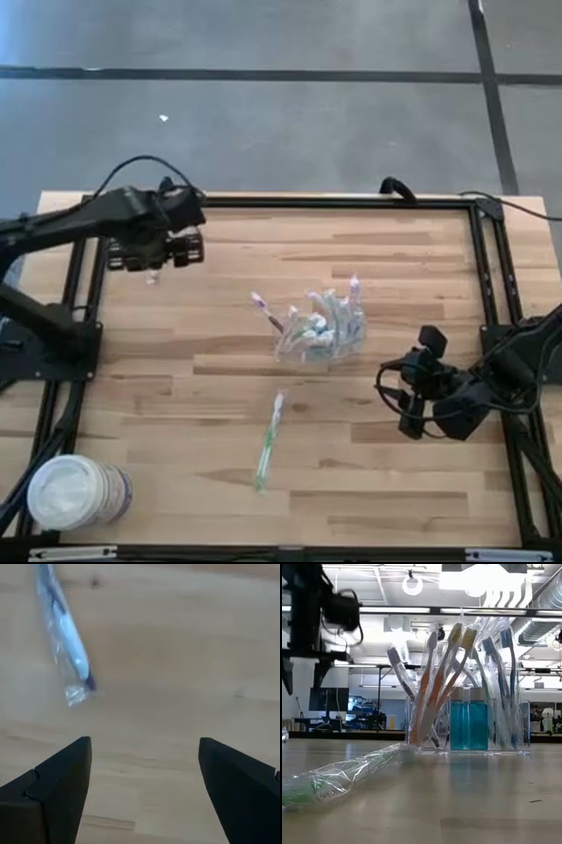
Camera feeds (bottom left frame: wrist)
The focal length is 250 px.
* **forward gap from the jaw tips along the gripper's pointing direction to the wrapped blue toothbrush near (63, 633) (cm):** 10.8
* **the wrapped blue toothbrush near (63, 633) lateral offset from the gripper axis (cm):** 5.6 left
